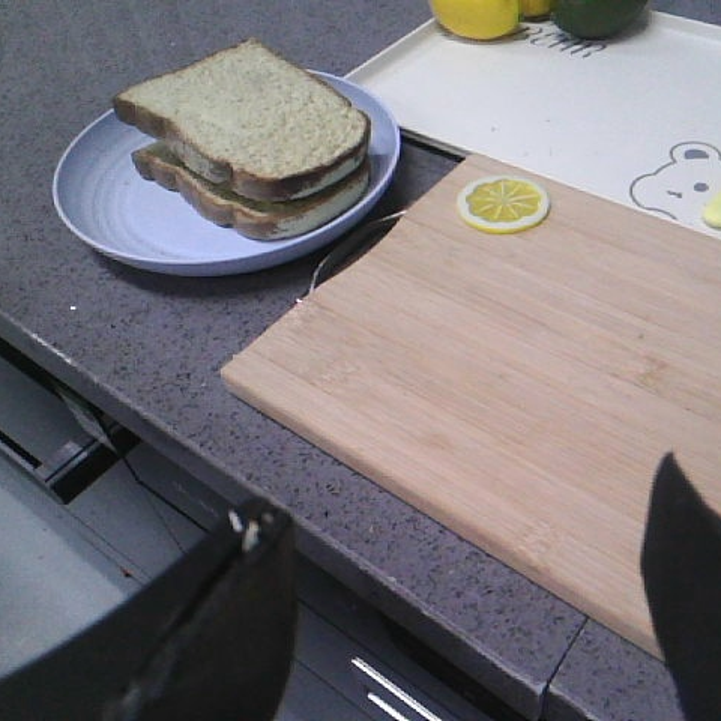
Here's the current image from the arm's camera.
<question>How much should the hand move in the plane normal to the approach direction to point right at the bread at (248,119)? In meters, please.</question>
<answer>left by 0.133 meters / up by 0.039 meters</answer>
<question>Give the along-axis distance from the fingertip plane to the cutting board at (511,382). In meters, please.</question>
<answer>0.243 meters</answer>
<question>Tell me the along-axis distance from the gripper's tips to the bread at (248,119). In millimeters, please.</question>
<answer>390 millimeters</answer>
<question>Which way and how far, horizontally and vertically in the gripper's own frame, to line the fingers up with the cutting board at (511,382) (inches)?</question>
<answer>right by 1.0 inches / down by 3.1 inches</answer>
